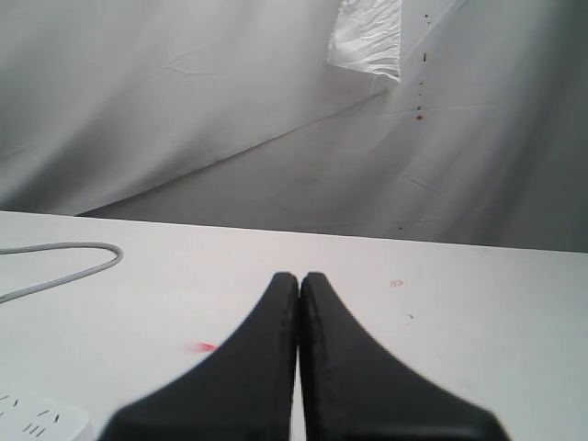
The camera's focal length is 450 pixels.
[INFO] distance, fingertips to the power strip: 0.32 m.
